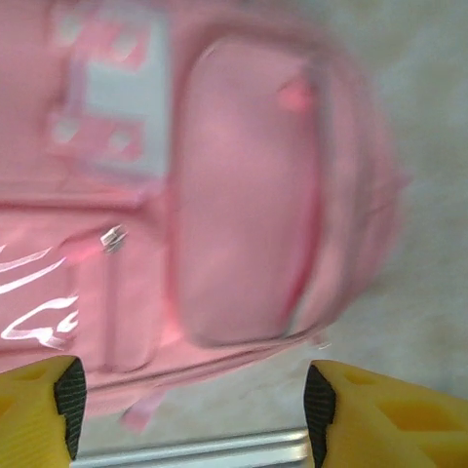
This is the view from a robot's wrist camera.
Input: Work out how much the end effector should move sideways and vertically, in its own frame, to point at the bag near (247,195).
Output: right 3.8 centimetres, down 2.3 centimetres
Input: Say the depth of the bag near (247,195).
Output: about 27.8 centimetres
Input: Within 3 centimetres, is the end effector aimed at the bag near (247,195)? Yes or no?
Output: no
